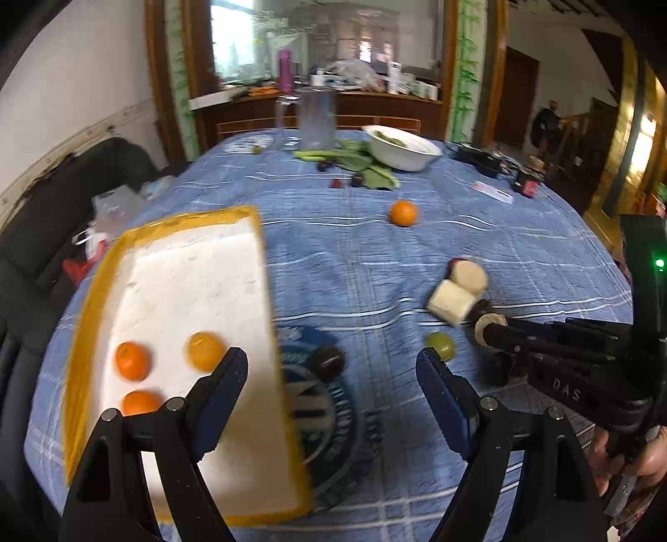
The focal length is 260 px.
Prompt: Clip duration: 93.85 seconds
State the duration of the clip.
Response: The clip lasts 93.85 seconds.

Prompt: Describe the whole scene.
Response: A round table covered with a blue patterned cloth holds a white tray with a yellow rim, a white bowl, a clear pitcher and scattered fruit-like items. Black gripper jaws reach in from the bottom, and another black gripper held by a hand comes in from the right. Behind the table are a large mirror, a wooden ledge with assorted items and a dark seat on the left.

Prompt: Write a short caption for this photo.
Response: Grippers over a table of colorful produce

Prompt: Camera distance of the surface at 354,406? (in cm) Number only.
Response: 16.7

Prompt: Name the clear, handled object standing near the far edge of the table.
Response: A pitcher

